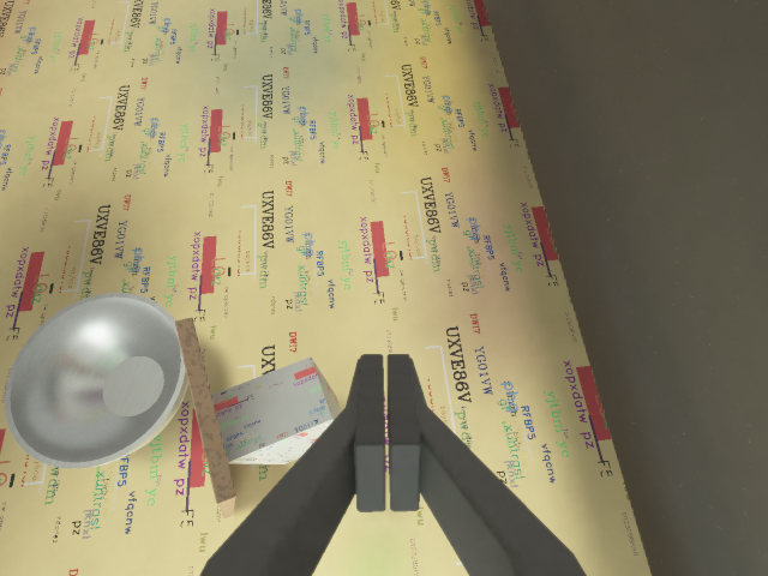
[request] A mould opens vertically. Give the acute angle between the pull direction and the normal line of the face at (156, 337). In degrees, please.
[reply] 44
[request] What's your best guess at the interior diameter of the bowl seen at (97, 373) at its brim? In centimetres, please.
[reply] 14.1
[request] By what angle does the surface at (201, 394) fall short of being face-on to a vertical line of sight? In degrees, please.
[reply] 18
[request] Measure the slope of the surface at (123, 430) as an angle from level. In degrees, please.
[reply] 40
